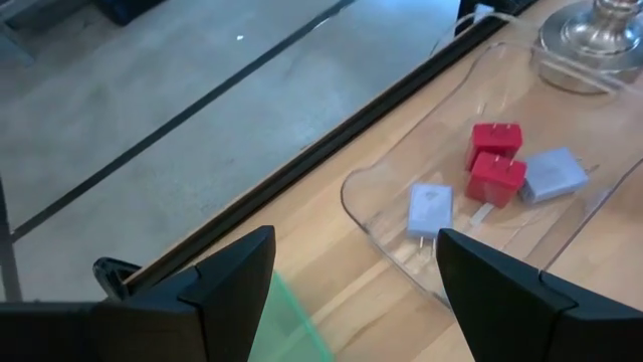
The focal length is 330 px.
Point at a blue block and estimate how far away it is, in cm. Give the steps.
Pixel: (557, 176)
Edge pixels: (543, 152), (557, 196)
Size in pixels = √((557 - 543)² + (196 - 152)²) = 46 px
Real size ≈ 4.9 cm
Depth = focal length × real size / size in pixels = 330 × 4.9 / 46 = 35.2 cm
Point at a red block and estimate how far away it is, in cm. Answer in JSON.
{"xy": [496, 180], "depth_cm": 31.9}
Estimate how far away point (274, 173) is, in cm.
42.5
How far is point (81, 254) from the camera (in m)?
1.480
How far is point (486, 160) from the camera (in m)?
0.328
